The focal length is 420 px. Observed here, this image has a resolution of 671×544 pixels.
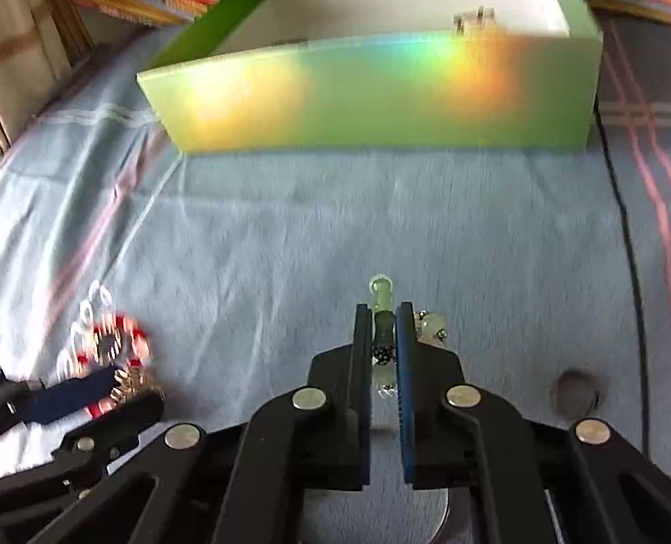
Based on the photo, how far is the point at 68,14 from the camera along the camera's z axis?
453 millimetres

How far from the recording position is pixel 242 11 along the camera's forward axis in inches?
12.62

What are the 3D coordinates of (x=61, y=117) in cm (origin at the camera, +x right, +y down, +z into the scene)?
(-36.9, -18.3, 43.7)

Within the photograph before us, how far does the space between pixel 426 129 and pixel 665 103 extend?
169 mm

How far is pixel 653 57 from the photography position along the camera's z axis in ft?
0.699

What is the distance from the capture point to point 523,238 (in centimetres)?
18.0

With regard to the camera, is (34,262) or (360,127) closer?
(360,127)

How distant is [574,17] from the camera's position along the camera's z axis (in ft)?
0.583

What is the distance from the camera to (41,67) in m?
0.443

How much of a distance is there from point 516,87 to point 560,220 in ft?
0.226

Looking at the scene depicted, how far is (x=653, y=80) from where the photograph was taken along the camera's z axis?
205mm

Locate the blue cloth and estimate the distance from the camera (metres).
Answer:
[460, 211], 0.198 metres

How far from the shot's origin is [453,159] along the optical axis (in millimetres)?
218

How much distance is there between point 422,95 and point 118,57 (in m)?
0.521

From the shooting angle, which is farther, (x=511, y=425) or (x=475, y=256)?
(x=475, y=256)

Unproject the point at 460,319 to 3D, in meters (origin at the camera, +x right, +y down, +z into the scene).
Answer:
(0.051, 0.021, 0.168)

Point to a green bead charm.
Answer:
(380,296)

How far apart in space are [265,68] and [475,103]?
4.46 inches

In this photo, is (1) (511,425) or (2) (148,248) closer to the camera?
(1) (511,425)

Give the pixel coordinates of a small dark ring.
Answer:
(576,391)

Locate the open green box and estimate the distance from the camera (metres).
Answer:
(392,89), 0.196 metres
